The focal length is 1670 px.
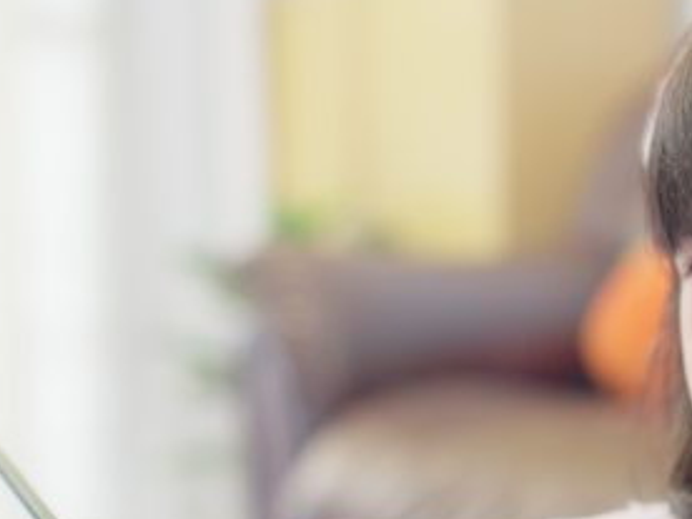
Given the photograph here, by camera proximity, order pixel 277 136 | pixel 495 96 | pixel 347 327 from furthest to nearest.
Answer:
1. pixel 277 136
2. pixel 495 96
3. pixel 347 327

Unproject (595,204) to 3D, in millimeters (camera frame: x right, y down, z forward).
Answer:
(395, -87, 2658)

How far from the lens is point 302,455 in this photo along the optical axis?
84.0 inches

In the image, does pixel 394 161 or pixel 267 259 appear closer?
pixel 267 259

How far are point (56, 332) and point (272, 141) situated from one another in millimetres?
645

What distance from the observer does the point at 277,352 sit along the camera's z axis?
7.16ft

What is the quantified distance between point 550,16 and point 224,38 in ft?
2.37

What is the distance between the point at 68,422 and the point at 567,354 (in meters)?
1.11

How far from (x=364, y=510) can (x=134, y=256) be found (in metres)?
1.42

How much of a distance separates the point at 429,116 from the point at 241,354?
784 mm

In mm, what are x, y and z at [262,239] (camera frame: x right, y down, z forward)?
(-166, -39, 3295)

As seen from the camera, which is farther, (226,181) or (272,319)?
(226,181)

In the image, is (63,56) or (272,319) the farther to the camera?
(63,56)

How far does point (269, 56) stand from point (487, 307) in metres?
1.29

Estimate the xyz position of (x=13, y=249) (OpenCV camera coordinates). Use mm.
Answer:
(-599, -18, 2993)

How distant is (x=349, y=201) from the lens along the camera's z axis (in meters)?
3.23

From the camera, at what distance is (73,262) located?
122 inches

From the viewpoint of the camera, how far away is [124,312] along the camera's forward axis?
125 inches

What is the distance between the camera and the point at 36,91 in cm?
308

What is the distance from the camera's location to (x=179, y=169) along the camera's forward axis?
327cm

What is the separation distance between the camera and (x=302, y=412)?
2.14 m

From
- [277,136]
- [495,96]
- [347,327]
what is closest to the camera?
[347,327]

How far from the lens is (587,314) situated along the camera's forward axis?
2.40 metres
